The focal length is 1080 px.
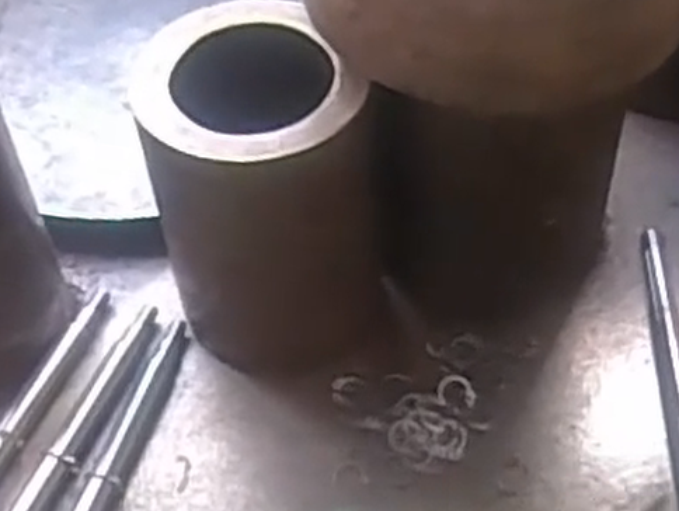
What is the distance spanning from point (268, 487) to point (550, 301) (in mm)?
147

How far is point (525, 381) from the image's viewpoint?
47.0cm

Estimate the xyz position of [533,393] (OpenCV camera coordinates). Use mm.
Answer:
(84, 59, 465)

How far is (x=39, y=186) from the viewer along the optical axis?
527 millimetres

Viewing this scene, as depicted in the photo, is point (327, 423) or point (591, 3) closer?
point (591, 3)

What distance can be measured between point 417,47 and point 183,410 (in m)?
0.202

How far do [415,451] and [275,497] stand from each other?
0.058 metres

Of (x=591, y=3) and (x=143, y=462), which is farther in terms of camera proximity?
(x=143, y=462)

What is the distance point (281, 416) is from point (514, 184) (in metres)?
0.137

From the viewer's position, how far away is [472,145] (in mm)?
426

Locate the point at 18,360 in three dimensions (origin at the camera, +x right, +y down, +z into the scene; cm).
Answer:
(-13.3, 4.3, 47.9)

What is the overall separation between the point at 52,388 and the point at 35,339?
2.2 centimetres

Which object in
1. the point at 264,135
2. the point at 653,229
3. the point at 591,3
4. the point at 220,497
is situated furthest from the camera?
the point at 653,229

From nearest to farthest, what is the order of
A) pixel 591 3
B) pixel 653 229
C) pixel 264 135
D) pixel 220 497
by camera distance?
pixel 591 3 < pixel 264 135 < pixel 220 497 < pixel 653 229

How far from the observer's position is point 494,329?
48.2 centimetres

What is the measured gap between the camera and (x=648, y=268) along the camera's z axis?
0.496m

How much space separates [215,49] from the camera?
41.6 cm

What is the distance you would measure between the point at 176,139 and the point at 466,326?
16.6cm

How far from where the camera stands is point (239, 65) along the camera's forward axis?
40.9 centimetres

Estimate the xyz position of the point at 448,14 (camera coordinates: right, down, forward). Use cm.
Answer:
(3.4, -7.5, 33.2)

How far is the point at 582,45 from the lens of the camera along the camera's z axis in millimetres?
337

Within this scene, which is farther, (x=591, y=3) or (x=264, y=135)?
(x=264, y=135)

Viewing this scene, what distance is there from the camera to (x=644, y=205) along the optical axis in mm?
529
